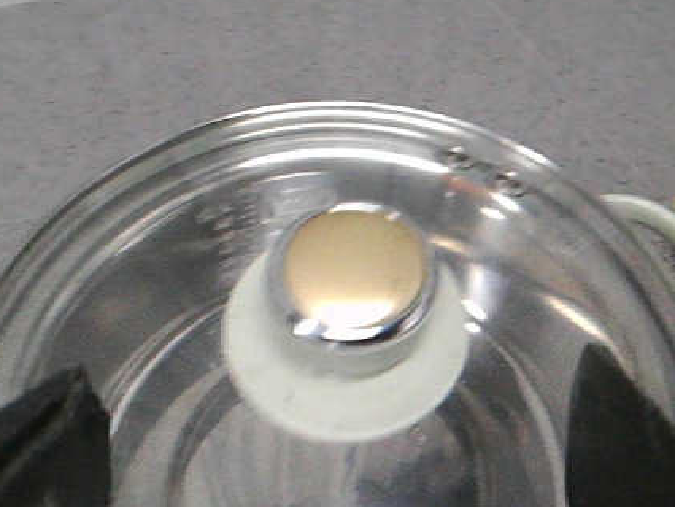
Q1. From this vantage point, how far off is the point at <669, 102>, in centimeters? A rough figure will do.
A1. around 54 cm

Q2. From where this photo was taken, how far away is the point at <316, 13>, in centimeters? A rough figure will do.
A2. around 59 cm

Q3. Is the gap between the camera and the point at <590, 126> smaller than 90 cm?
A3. yes

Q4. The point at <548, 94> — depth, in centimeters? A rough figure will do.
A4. around 54 cm

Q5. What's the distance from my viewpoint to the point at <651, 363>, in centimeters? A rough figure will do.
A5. around 26 cm

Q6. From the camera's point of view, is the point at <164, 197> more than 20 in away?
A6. no

